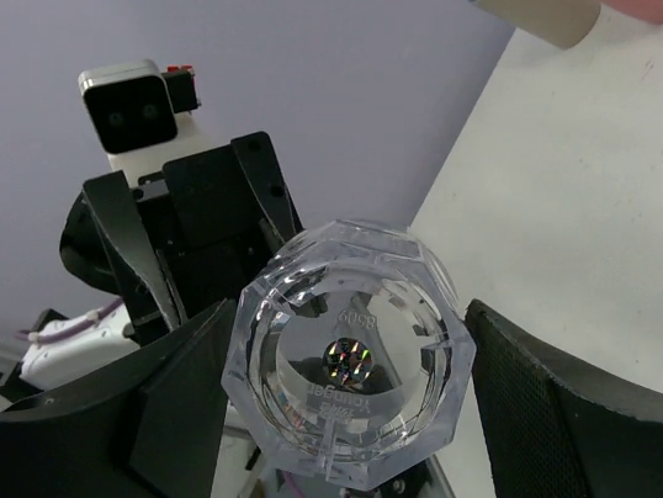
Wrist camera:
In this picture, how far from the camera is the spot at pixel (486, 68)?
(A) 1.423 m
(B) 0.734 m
B
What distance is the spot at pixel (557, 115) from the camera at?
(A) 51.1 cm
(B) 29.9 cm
A
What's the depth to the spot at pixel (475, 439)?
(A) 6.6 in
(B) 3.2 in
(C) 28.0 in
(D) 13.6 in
B
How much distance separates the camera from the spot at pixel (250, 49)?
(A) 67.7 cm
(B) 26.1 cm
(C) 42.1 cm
A
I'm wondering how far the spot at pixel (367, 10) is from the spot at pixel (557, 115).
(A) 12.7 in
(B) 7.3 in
A
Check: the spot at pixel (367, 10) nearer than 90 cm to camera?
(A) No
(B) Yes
B
